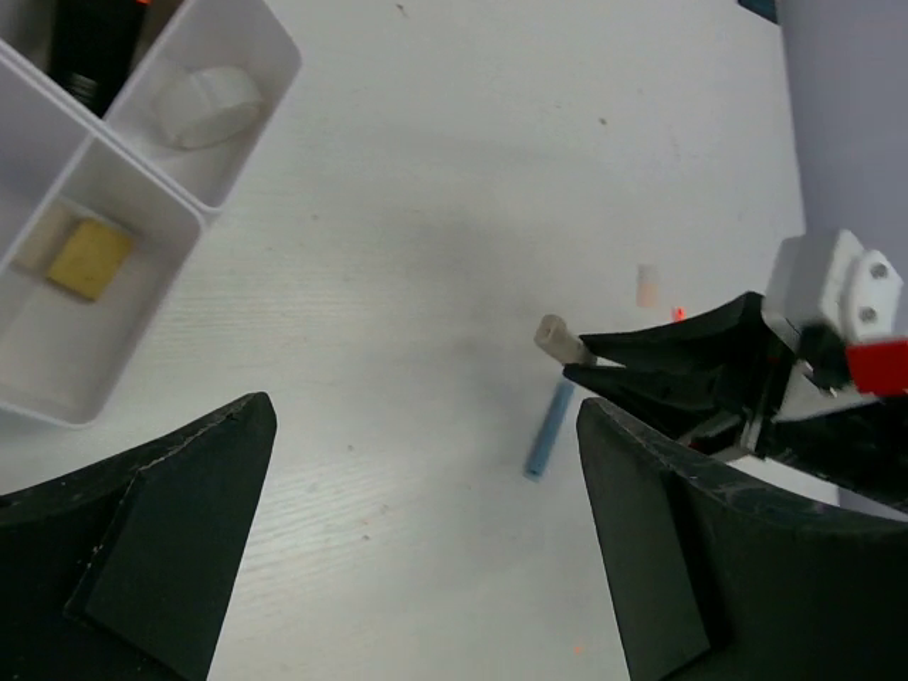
How far off is the white four-compartment tray near [67, 346] from the hand's fingertips?
[A] 7.8 inches
[B] 15.0 inches
[C] 28.9 inches
[A]
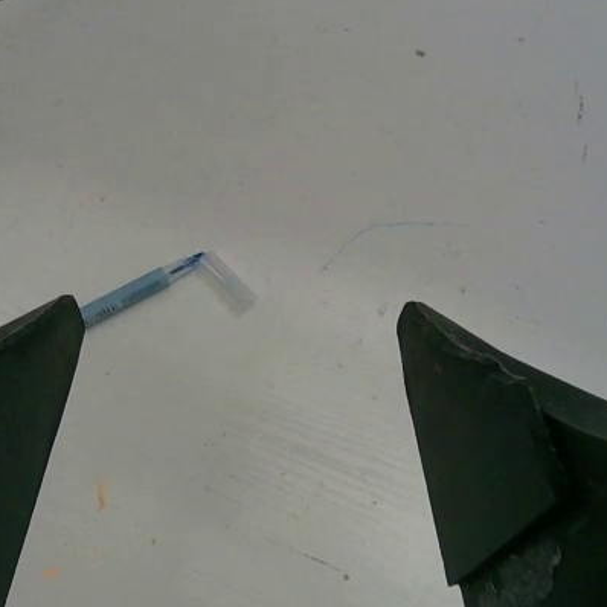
How far off is the blue pen near [162, 278] from the hand's fingertips?
[A] 4.5 inches
[B] 12.6 inches
[C] 21.3 inches
[D] 7.5 inches
[D]
